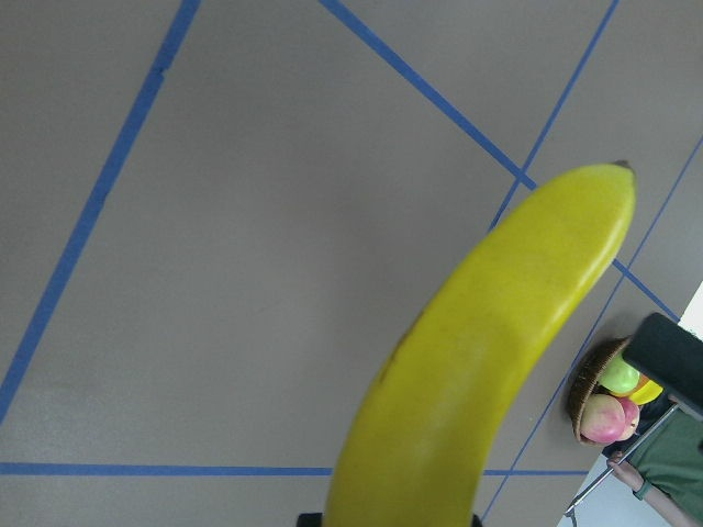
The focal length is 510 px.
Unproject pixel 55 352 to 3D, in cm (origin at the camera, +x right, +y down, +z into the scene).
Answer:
(-20.1, 5.9, 34.6)

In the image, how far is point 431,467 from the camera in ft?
0.378

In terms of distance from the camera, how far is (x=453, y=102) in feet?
1.549

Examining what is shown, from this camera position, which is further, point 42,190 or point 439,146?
point 439,146

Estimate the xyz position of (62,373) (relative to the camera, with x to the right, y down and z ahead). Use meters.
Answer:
(-0.201, 0.075, 0.354)

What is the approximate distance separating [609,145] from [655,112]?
10.7 centimetres

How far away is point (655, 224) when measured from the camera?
2.764 ft

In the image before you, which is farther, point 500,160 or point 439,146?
point 500,160

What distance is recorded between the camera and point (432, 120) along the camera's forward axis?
466 mm

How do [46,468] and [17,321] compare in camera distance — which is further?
[46,468]

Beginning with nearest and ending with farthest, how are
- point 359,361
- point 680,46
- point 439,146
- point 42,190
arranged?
point 42,190 < point 439,146 < point 359,361 < point 680,46

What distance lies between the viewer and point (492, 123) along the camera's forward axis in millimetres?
515

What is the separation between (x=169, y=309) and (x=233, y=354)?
0.251ft

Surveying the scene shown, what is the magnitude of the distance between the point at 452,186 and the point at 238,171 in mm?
232

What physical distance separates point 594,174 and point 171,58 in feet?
0.884

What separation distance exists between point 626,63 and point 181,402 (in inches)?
24.49

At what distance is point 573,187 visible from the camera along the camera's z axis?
0.480ft

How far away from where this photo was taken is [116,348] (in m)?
0.371

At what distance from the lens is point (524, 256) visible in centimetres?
13.2

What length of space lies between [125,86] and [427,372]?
27.8 centimetres

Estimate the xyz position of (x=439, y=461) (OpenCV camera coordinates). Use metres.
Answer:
(0.020, 0.045, 0.116)

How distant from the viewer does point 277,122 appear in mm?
377

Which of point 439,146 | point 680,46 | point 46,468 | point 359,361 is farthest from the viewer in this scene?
point 680,46
